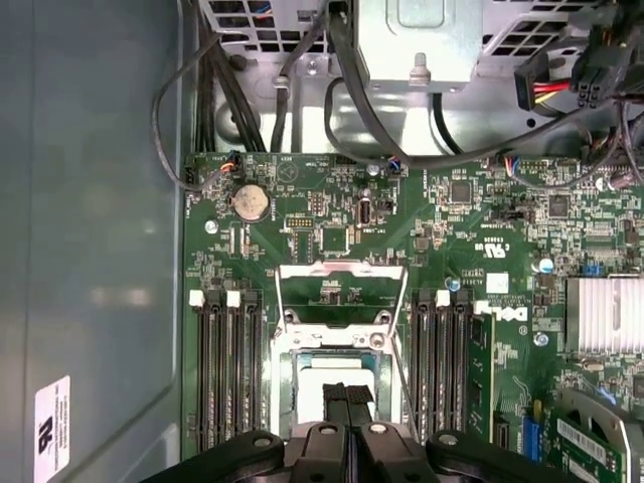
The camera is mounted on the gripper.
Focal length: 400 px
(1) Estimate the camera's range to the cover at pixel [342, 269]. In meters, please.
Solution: 0.232 m
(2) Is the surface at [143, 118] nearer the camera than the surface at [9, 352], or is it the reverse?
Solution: the surface at [9, 352]
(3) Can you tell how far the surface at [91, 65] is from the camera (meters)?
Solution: 0.143 m
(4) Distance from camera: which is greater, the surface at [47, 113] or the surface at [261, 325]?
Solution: the surface at [261, 325]
